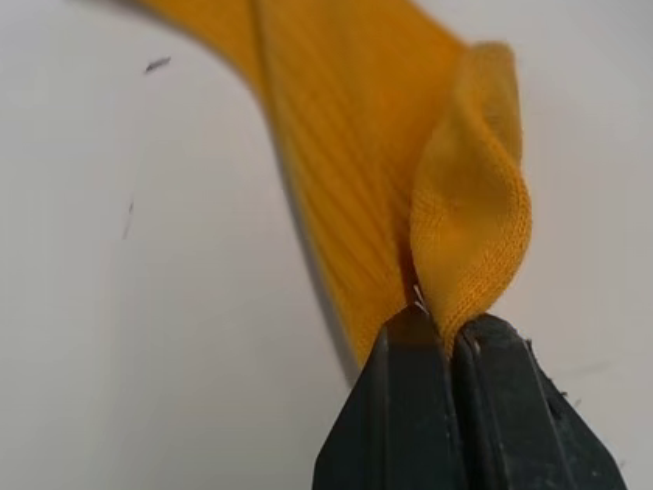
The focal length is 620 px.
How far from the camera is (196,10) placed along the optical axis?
0.168m

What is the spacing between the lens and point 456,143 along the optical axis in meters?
0.107

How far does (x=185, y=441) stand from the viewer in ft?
0.349

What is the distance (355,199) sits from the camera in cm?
11.7

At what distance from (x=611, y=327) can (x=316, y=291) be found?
5.3cm

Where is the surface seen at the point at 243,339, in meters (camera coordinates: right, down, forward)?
(-0.015, 0.017, 0.114)

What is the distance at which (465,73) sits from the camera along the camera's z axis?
131mm

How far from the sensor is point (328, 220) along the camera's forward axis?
0.117m

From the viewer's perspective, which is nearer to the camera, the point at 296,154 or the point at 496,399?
the point at 496,399

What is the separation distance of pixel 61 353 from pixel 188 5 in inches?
3.90

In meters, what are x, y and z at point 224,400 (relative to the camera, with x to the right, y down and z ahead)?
(-0.018, 0.027, 0.109)

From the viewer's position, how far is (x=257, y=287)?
120mm

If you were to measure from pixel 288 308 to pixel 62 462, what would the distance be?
4.7 centimetres

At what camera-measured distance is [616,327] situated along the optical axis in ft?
0.335

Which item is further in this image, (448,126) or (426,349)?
(448,126)

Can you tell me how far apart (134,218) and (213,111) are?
0.034m

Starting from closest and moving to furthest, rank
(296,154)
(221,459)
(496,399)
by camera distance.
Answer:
(496,399) < (221,459) < (296,154)

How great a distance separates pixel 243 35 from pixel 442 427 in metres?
0.126

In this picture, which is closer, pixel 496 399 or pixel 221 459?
pixel 496 399

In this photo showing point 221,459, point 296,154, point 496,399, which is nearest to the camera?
point 496,399

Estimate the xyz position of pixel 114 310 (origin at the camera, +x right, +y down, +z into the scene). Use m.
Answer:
(-0.041, 0.013, 0.124)

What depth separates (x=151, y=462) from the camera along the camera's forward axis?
0.105m

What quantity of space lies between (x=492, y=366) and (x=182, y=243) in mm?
78
